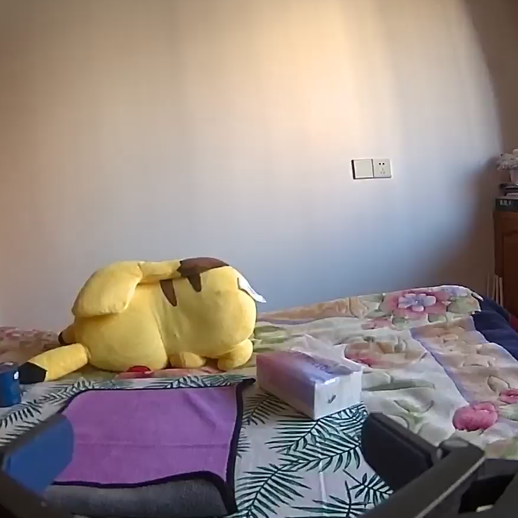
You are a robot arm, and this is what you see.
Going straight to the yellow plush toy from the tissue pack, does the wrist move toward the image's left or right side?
left
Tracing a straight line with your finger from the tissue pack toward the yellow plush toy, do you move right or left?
left
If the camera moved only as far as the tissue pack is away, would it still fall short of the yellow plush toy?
yes
